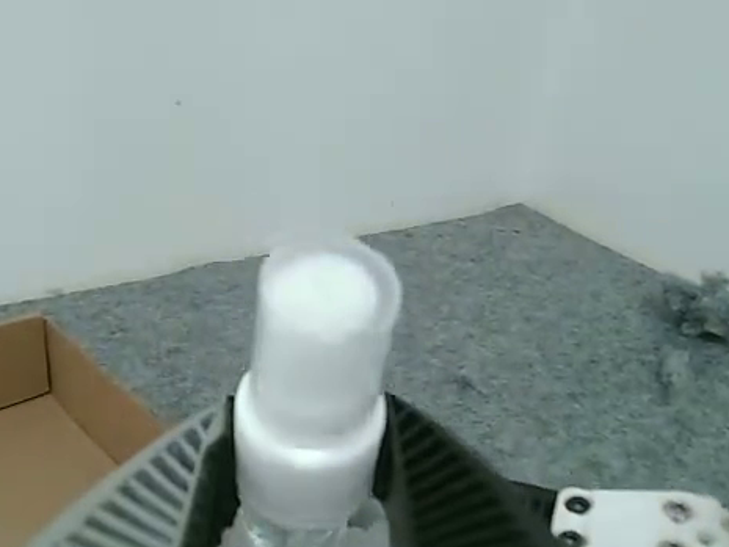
What's the distance from my viewpoint to point [417, 108]?
A: 348 mm B: 701 mm
B: 701 mm

the depth at point [463, 115]?
A: 1426 mm B: 5249 mm C: 2736 mm D: 743 mm
D: 743 mm

Is the gap between the camera and point [690, 85] smaller than 2000 mm?
A: No B: Yes
B: Yes

How far into the scene is point [557, 204], counting from the camera?
A: 3234 mm B: 1653 mm C: 6327 mm D: 845 mm
D: 845 mm

Give the depth of point [649, 383] relative to the camera.
A: 2409 mm B: 5081 mm C: 542 mm D: 1143 mm
C: 542 mm

